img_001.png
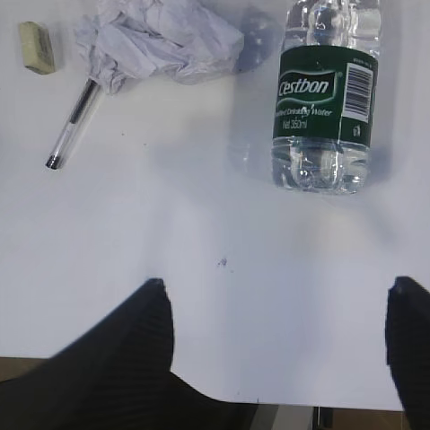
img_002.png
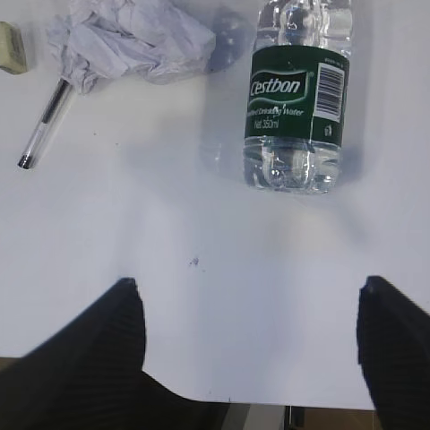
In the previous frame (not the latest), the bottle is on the right.
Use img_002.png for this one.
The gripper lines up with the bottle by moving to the right.
